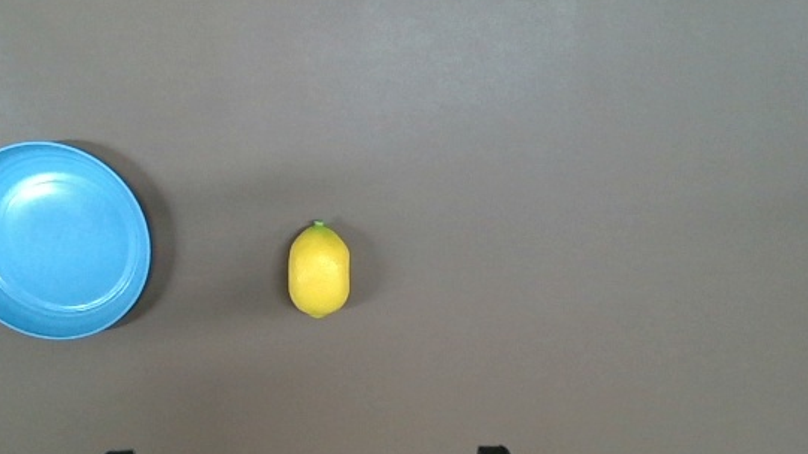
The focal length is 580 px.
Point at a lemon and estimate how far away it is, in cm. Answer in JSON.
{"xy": [318, 268], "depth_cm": 52.9}
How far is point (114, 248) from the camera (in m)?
0.579
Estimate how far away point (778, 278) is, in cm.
58.7
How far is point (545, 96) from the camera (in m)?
0.548
